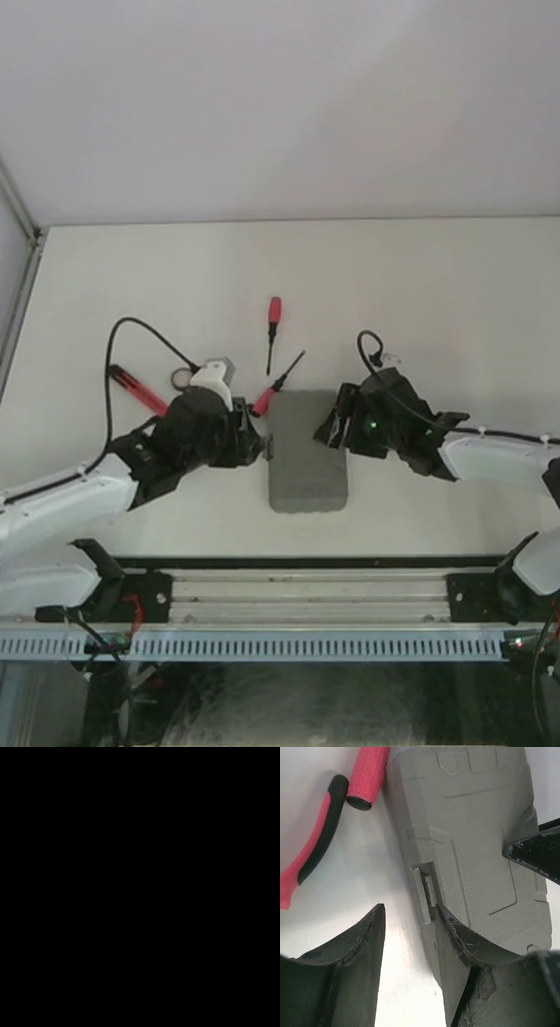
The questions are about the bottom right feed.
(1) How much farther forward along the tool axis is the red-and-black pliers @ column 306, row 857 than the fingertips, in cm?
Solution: 3.5 cm
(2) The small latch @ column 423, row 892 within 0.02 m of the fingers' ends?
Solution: nope
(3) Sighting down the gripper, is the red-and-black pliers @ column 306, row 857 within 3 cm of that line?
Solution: nope
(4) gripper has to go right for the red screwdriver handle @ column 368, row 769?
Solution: nope
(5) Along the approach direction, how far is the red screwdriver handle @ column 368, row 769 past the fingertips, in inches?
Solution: 3.6 in
